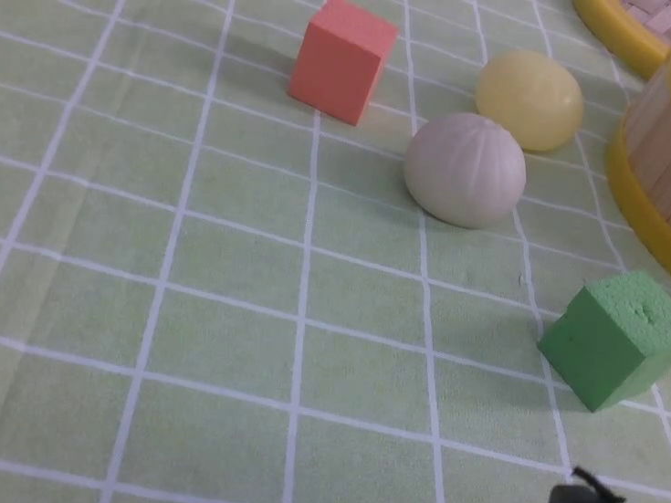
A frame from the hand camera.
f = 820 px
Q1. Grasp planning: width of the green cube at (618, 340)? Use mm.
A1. 48 mm

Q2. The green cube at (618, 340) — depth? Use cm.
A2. 28.1 cm

